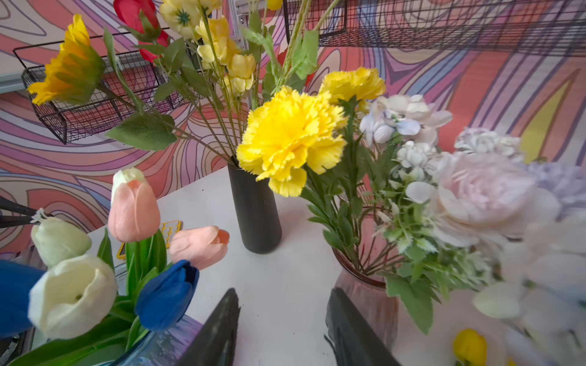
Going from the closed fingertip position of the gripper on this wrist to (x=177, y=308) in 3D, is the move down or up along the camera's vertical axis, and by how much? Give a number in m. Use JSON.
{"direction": "down", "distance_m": 0.028}

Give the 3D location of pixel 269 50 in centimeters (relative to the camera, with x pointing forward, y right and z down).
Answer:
(25.3, -1.7, -15.2)

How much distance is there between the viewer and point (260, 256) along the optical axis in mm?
474

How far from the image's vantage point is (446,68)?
34.5 centimetres

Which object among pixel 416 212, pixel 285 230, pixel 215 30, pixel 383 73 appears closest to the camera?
pixel 416 212

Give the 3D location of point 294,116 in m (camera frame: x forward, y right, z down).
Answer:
(0.125, 0.007, -0.038)

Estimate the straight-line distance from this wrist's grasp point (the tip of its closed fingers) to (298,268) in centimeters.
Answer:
37.0

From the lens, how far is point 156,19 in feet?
1.026

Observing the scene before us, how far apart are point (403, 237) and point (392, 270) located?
60mm

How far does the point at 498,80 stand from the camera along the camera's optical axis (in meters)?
0.303

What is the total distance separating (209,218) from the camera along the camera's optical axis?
0.590 m

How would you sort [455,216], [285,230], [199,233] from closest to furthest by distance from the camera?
[455,216] < [199,233] < [285,230]

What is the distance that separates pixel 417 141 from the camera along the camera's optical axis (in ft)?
0.628

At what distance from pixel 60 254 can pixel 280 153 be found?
0.217 m

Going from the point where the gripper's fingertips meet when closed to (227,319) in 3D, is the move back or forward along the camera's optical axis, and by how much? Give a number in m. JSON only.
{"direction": "back", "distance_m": 0.022}

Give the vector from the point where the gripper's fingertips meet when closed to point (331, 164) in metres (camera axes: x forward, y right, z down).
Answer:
(0.029, 0.029, -0.061)

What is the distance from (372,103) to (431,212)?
0.143 m

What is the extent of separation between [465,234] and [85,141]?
0.804 m

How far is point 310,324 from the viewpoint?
359 mm

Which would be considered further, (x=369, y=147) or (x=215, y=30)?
(x=215, y=30)

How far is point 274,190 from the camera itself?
130 millimetres

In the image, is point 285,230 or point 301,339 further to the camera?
point 285,230

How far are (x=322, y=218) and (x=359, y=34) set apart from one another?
41.4 cm

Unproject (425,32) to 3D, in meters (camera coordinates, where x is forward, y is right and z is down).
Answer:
(0.346, 0.241, -0.236)

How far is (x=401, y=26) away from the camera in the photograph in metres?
0.367

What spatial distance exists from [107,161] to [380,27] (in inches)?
30.79

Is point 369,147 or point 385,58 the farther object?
point 385,58
